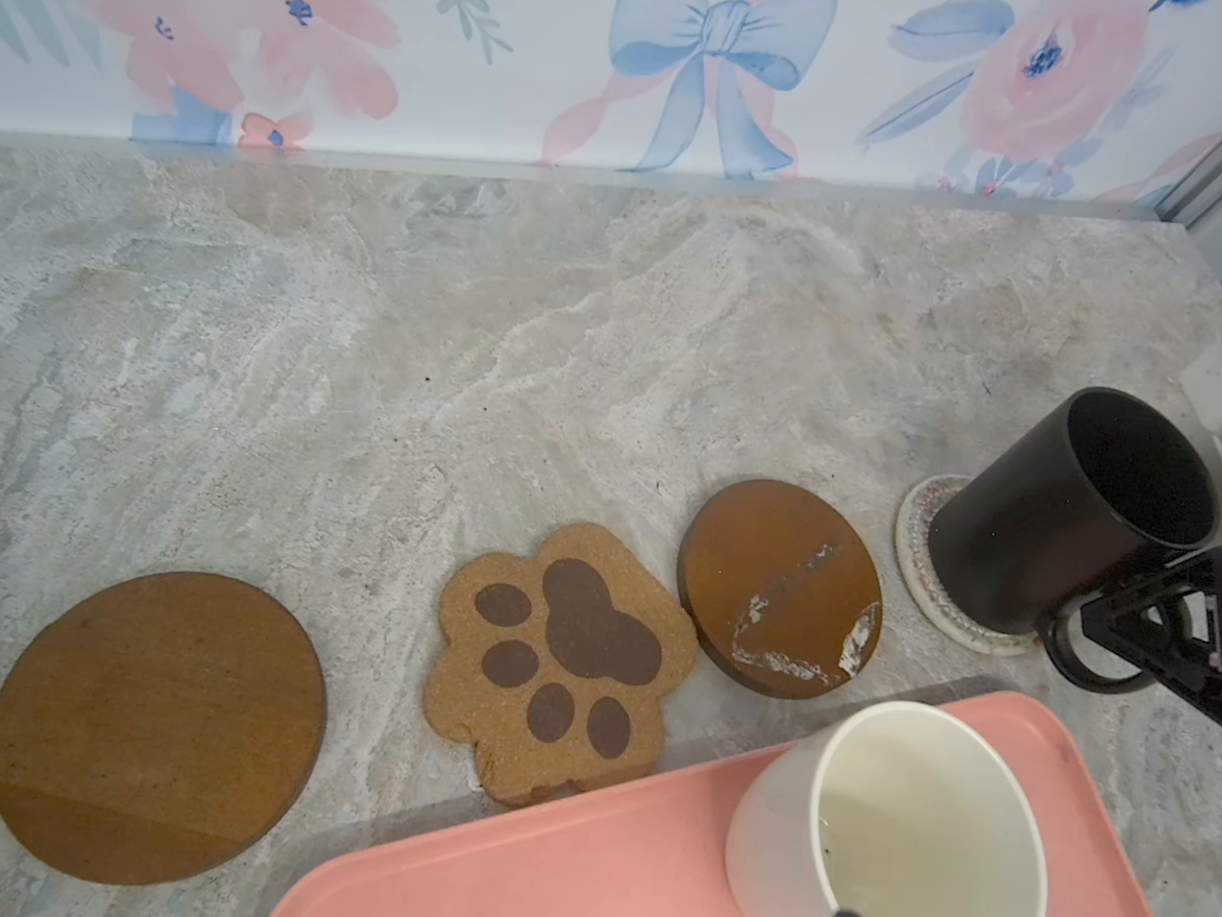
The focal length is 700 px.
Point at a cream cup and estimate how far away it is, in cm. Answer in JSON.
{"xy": [891, 846], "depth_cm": 27.0}
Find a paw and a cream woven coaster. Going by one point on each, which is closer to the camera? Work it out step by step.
Paw: at (560, 661), depth: about 30.5 cm
Cream woven coaster: at (923, 533), depth: about 37.9 cm
Comparison: 30.5 < 37.9
Closer: paw
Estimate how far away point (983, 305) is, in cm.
48.3
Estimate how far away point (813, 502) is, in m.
0.37
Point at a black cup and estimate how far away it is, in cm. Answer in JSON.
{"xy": [1064, 521], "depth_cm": 31.7}
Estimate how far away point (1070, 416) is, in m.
0.33
